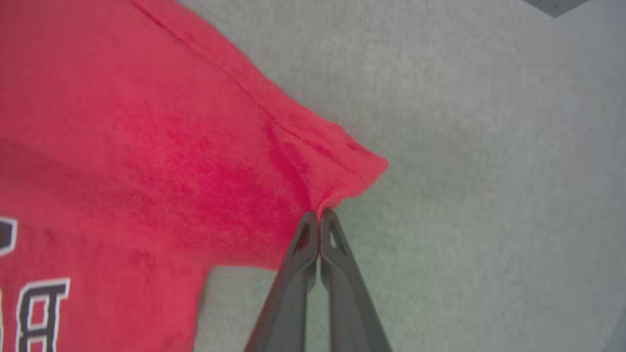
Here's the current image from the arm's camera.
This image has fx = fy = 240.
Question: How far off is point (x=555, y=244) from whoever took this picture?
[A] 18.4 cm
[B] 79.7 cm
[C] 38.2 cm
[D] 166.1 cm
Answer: [A]

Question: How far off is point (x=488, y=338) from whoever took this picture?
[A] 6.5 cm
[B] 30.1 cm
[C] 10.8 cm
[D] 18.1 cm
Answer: [D]

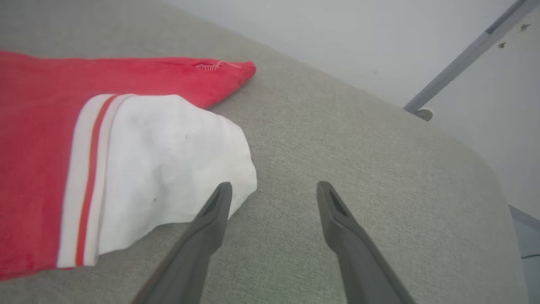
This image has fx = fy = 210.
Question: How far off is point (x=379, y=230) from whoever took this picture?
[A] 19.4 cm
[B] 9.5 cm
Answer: [A]

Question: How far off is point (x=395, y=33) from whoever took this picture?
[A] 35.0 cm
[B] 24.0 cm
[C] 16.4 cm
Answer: [A]

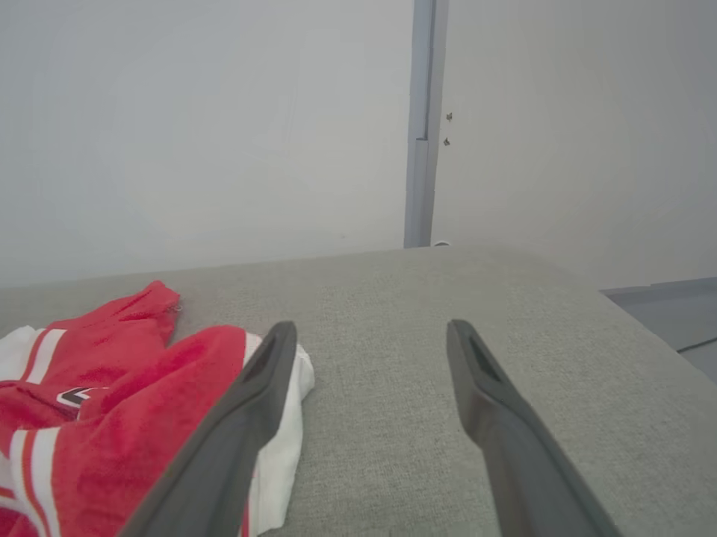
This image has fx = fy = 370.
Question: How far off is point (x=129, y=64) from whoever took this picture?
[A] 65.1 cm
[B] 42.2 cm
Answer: [B]

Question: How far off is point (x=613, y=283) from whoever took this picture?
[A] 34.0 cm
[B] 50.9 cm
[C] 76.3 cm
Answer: [C]

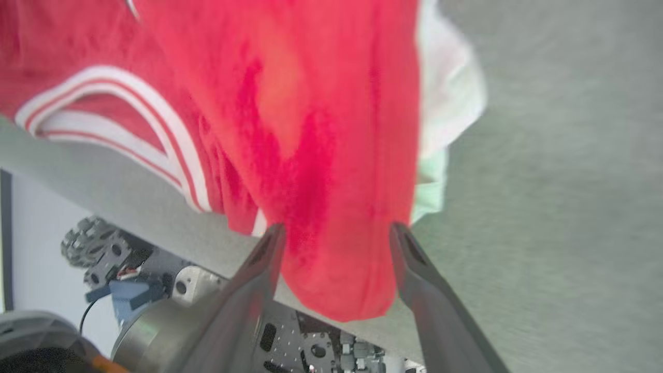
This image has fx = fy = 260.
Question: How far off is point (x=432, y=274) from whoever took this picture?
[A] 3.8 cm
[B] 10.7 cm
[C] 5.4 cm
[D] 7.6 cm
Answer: [D]

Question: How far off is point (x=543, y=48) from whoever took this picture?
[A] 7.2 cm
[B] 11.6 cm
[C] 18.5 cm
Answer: [B]

